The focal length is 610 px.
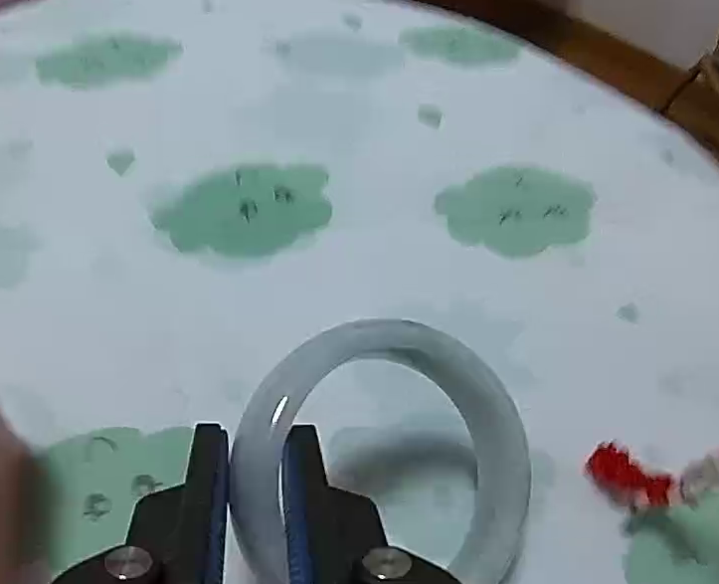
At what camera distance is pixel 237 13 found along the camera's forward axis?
0.297 meters

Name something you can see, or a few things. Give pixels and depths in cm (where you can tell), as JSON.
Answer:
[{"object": "pale grey-green jade bangle", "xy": [492, 426]}, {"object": "round table", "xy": [244, 117], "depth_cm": 24.6}, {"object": "red tassel", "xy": [631, 486], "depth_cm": 17.1}]

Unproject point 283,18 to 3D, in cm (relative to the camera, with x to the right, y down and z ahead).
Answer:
(-3.6, -14.5, 30.0)

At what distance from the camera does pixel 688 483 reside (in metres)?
0.173

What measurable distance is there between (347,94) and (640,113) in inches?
6.36

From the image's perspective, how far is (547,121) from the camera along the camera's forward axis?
0.275 m

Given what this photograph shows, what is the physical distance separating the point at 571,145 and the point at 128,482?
230 millimetres

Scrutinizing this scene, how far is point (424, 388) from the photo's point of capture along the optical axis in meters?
0.184

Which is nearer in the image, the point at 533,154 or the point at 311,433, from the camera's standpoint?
the point at 311,433

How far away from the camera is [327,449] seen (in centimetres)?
16.9

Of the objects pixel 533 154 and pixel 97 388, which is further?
pixel 533 154

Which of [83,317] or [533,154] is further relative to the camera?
[533,154]

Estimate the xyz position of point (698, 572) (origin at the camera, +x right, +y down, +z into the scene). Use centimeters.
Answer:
(10.9, 8.4, 15.4)

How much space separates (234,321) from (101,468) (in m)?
0.061

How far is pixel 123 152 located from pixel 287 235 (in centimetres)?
7.7

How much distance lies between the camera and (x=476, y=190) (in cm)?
24.0

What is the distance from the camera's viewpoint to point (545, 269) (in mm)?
220

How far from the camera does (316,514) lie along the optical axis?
0.092m
